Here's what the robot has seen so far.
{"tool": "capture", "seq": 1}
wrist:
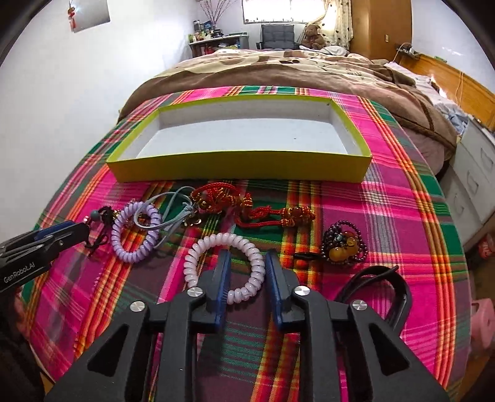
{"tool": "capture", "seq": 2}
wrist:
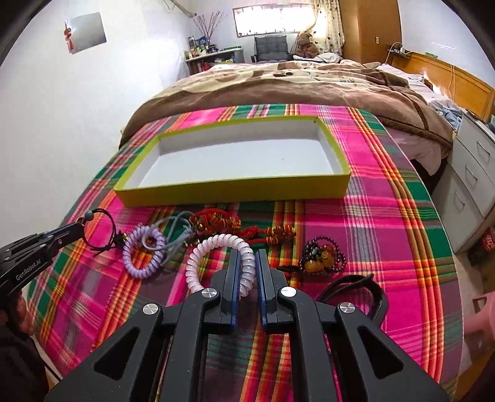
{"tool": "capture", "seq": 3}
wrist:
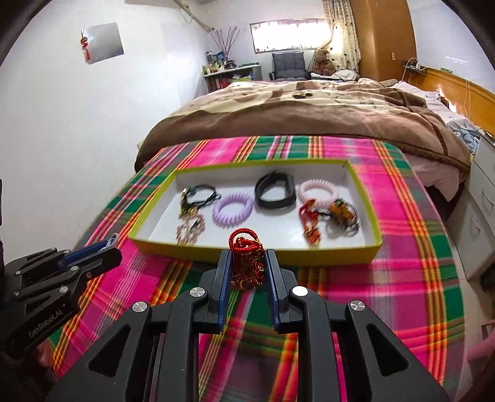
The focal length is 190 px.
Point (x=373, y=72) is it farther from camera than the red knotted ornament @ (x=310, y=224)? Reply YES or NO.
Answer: YES
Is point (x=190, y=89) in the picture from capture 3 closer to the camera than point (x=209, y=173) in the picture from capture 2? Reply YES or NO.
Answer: NO
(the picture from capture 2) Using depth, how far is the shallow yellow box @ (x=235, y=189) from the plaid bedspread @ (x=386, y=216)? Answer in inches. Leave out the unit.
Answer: 6.3
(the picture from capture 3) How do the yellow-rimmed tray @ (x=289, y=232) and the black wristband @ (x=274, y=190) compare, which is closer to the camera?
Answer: yellow-rimmed tray
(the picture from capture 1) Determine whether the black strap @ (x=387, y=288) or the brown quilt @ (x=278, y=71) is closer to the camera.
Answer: black strap
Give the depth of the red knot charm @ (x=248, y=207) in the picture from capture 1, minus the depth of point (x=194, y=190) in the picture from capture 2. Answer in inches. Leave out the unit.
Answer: -2.0
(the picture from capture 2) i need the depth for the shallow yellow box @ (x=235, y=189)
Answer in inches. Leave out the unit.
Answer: 7.3
